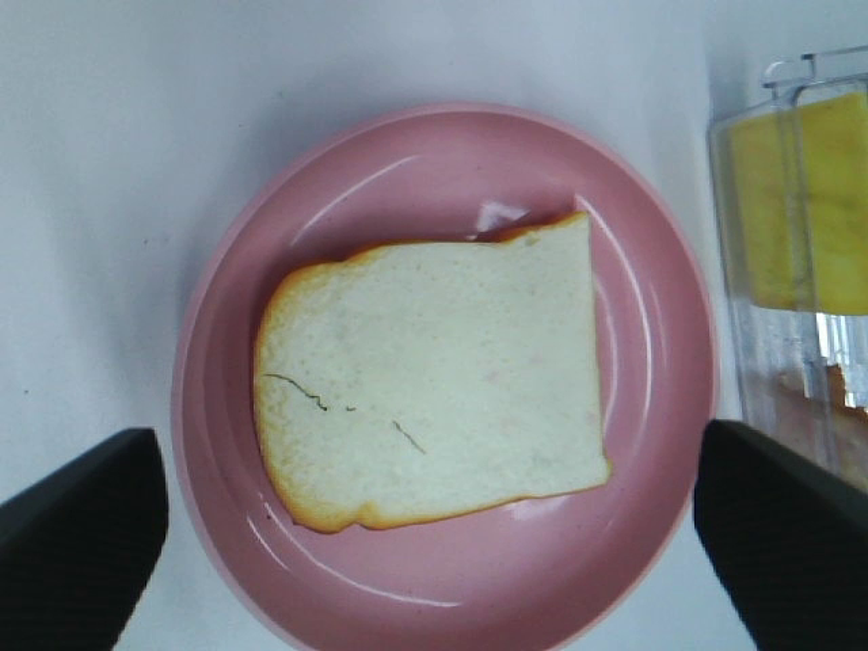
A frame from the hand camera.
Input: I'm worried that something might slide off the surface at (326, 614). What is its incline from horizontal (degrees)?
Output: 60
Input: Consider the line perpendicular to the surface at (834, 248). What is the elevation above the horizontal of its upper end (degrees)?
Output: 12
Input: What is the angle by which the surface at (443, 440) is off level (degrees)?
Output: 1
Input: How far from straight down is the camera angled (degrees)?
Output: 20
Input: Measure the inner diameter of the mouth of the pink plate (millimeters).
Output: 192
